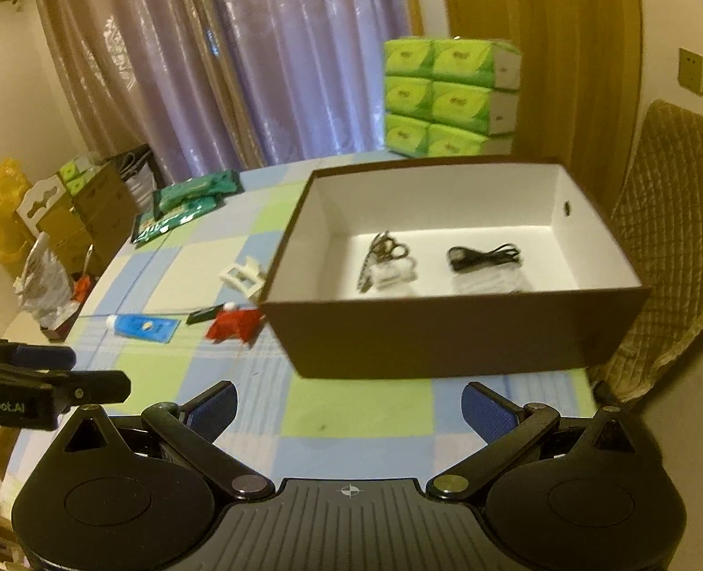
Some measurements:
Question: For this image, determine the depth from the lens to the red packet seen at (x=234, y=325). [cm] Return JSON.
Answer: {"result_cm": 40.2}

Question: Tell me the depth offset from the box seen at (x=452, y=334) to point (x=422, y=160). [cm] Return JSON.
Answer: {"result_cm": 14.4}

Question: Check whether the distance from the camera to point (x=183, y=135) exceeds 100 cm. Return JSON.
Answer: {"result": true}

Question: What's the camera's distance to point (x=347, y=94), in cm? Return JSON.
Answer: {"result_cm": 137.3}

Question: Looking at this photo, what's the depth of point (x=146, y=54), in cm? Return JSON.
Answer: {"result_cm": 115.8}

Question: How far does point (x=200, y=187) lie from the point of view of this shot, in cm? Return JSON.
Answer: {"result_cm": 68.6}

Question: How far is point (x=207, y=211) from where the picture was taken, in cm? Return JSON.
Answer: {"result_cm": 67.9}

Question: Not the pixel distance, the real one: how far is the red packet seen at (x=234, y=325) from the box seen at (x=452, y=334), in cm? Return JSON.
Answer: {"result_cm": 26.1}

